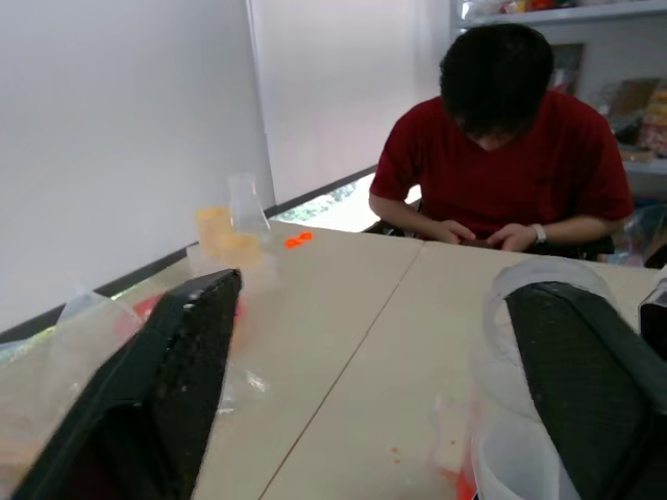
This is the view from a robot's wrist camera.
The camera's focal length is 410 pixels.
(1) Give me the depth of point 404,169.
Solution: 42.3 inches.
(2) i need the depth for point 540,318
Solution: 3.4 inches.
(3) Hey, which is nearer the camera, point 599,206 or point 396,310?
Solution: Point 396,310.
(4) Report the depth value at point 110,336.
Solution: 16.4 inches.
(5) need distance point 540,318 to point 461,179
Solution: 38.5 inches.
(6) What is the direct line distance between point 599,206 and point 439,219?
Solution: 14.7 inches.
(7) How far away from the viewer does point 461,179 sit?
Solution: 39.6 inches.
